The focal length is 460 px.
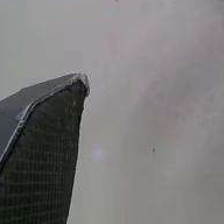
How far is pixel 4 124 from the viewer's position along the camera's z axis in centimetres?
7.6

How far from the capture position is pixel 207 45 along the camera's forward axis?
17.9 cm

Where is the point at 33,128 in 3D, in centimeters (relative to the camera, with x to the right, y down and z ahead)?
(-1.2, 0.2, 7.8)

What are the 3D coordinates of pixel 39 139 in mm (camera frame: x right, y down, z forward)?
(-11, 4, 80)

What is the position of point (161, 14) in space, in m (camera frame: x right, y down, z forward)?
(0.021, -0.042, 0.195)

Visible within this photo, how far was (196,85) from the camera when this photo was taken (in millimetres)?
173

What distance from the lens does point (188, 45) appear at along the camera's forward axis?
183 millimetres

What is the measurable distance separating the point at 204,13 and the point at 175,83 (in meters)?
0.034

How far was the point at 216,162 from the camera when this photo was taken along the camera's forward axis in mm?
156

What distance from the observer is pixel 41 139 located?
80 millimetres

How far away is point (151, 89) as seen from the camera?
18.1 centimetres

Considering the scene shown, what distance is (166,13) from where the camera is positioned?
0.195 meters

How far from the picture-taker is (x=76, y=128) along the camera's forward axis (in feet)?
0.327
